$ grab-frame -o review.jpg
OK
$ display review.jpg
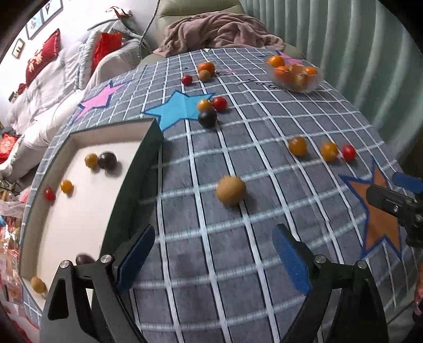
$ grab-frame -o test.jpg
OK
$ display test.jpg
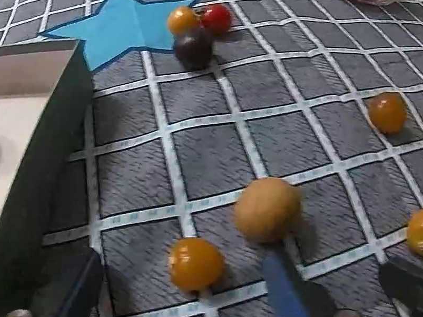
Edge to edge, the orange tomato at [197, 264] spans 2.1cm.
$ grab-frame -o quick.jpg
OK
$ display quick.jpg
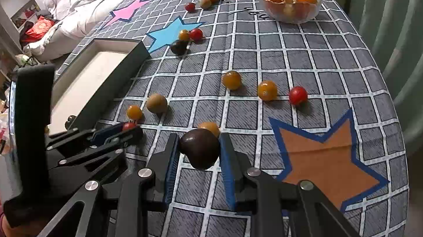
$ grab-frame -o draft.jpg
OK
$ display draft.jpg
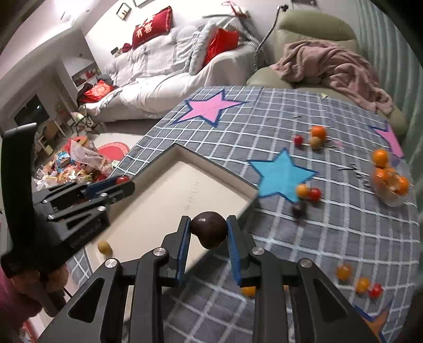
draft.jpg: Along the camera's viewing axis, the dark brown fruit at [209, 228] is 10.9cm out.
